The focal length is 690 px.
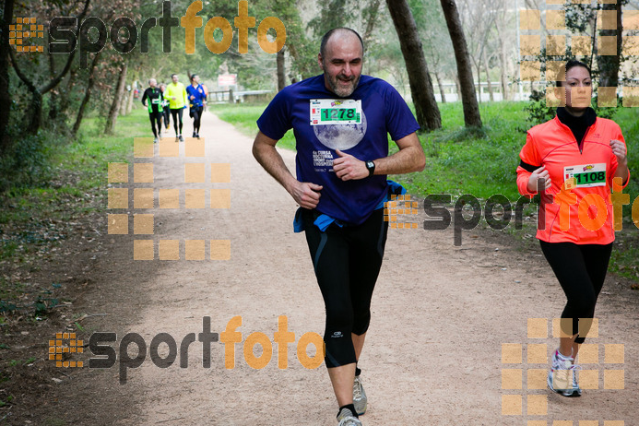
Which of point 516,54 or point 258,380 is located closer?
point 258,380

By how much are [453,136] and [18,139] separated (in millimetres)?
10984

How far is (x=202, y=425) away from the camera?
14.6 ft

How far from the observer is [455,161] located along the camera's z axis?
618 inches

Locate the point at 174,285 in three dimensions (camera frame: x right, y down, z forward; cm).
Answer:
(-168, 84, 801)

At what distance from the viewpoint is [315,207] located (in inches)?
159

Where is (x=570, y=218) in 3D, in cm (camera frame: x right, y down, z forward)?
(164, 4, 446)

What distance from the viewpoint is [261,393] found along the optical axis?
4929 millimetres

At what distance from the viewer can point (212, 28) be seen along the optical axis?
4050cm

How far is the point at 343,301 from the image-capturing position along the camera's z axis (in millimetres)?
4007

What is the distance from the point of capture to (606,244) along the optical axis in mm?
4491

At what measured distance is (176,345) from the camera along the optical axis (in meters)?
6.00

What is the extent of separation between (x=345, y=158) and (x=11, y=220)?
9208 mm

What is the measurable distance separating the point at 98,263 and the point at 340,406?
242 inches

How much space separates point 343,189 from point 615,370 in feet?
8.69

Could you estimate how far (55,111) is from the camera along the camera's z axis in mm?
22909

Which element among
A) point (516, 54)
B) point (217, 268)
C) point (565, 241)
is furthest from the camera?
point (516, 54)

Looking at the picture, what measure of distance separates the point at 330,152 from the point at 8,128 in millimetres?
13614

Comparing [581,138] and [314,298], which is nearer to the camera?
[581,138]

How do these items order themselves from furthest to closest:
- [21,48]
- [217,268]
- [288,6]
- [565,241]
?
[288,6]
[21,48]
[217,268]
[565,241]

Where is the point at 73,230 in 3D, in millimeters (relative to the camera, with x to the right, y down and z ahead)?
(-4020, 280, 11328)

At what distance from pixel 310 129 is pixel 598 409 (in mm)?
2582

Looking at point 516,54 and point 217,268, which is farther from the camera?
point 516,54
